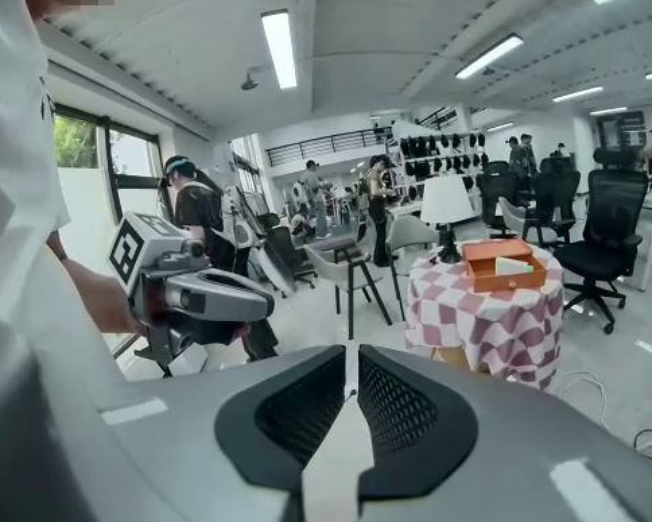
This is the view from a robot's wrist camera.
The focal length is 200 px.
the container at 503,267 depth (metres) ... 0.5
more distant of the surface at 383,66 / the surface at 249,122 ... surface at 249,122
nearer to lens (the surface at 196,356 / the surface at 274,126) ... surface at 196,356
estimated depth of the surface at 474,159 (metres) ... 3.1
